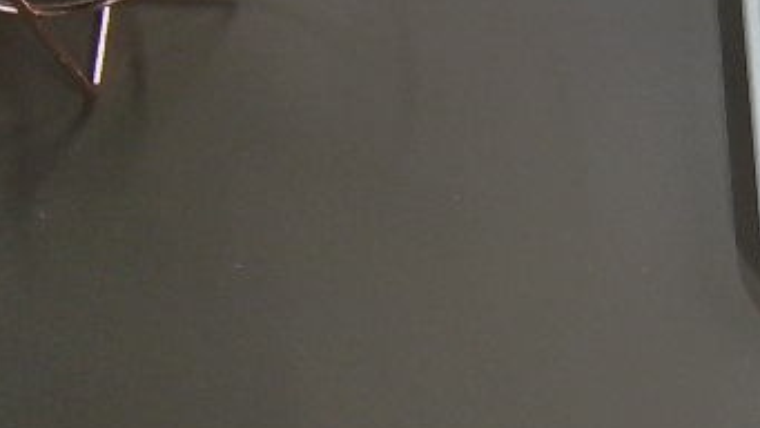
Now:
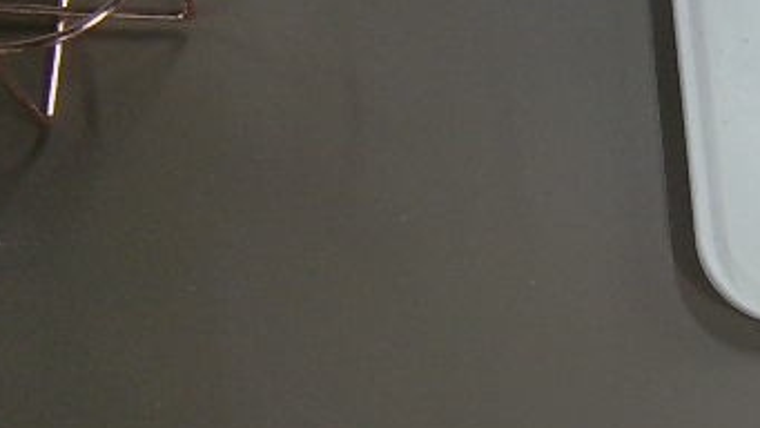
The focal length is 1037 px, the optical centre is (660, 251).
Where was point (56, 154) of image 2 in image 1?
[102, 124]
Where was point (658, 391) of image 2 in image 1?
[719, 384]
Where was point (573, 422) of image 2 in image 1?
[630, 414]
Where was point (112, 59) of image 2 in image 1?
[161, 26]
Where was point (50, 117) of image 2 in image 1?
[96, 84]
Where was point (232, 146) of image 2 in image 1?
[283, 118]
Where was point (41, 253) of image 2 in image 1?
[85, 225]
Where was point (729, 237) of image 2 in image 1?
out of view
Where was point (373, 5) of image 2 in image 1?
out of view
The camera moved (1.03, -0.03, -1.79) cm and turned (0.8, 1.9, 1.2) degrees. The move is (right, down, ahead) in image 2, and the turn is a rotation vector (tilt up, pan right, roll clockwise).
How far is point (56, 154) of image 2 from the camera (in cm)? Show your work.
In image 1: (102, 124)
Lens distortion: small
Without the rotation = (102, 124) rotated by (-0.8, -1.9, -1.2) degrees = (55, 149)
Disparity in y = 149 − 154 = -5 px, too small to triangulate
Depth by eye ≈ 35.5 cm
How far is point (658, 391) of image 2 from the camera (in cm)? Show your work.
In image 1: (719, 384)
Lens distortion: small
Without the rotation = (719, 384) rotated by (-0.8, -1.9, -1.2) degrees = (688, 398)
Disparity in x = 688 − 658 = 30 px
Pixels from centre = 688 − 660 = 28 px
Depth = (focal length × move right − pixels from centre × move ahead) ÷ disparity = (1037 × 1.03 − 28 × (-1.79)) ÷ 30 = (1068.11 − (-50.12)) ÷ 30 = 1118.23 ÷ 30 = 37.3 cm
